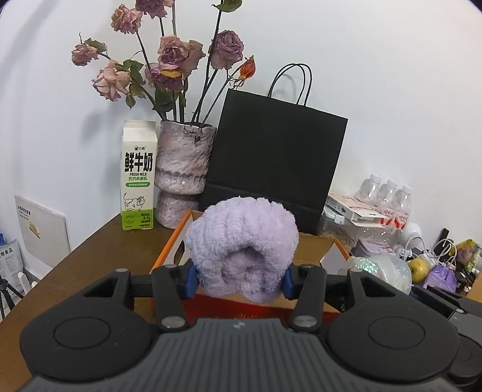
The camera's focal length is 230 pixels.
> which way does the lilac cloth near (243,242) need to move to get to the milk carton near (139,139)? left or right?
a: right
b: left
b: left
> To land on the milk carton near (139,139), should the lilac cloth near (243,242) move up or down on screen?
a: up
b: down
a: up
> Would a finger opening of 11 cm be too small for the lilac cloth near (243,242)?
a: No
b: Yes
a: No
> Looking at the milk carton near (139,139), would the lilac cloth near (243,242) have to come closer to the camera or go farther from it to end up there?
a: farther
b: closer
a: farther
